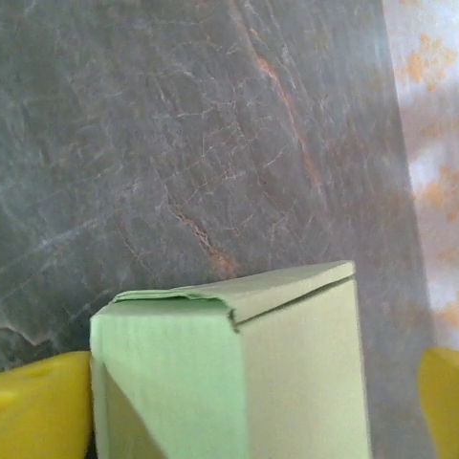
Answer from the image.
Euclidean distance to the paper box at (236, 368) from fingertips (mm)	18
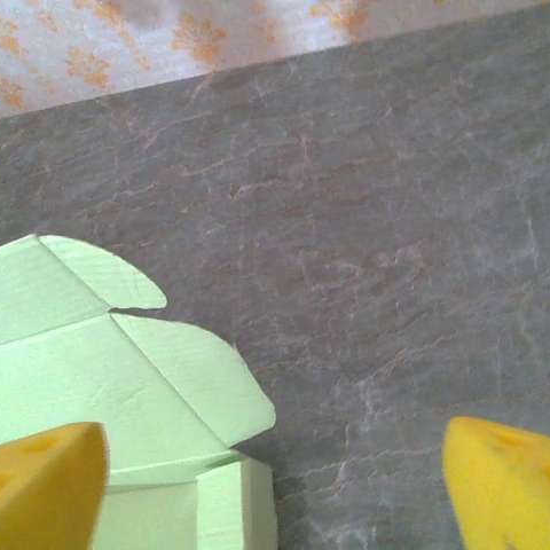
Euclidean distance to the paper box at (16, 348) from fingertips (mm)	122
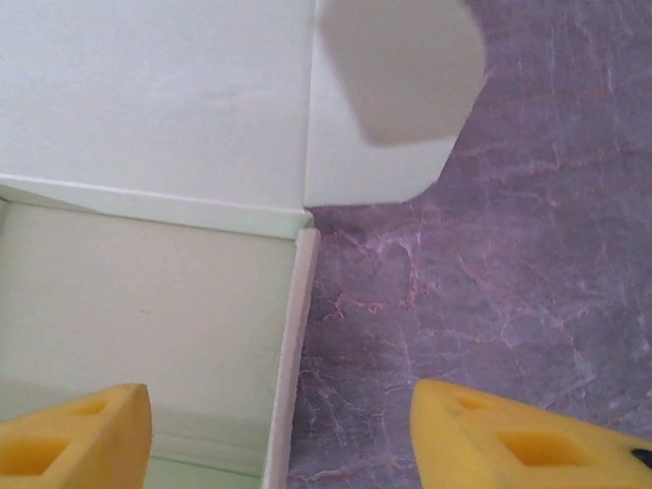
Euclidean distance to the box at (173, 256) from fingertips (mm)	124
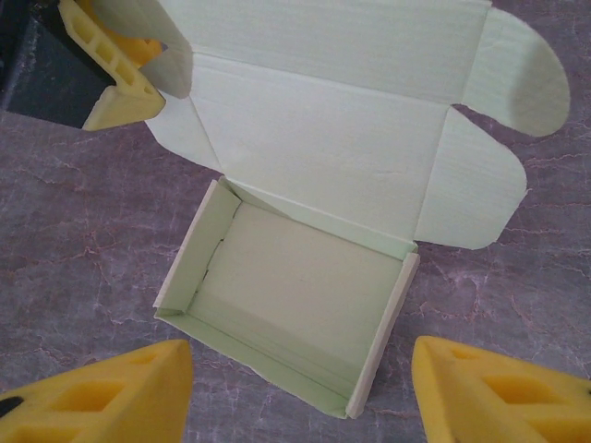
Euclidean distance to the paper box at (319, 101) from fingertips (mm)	107
